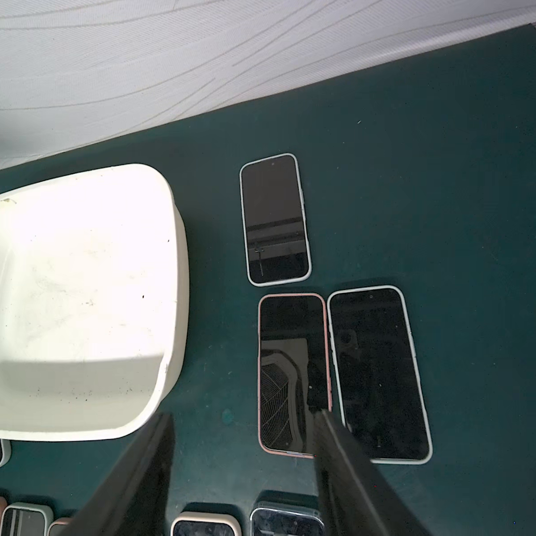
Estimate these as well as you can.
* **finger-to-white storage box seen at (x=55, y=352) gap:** 424 mm.
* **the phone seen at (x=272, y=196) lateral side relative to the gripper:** Right.
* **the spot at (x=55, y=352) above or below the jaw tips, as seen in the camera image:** Above.
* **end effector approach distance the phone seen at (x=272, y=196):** 316 mm.
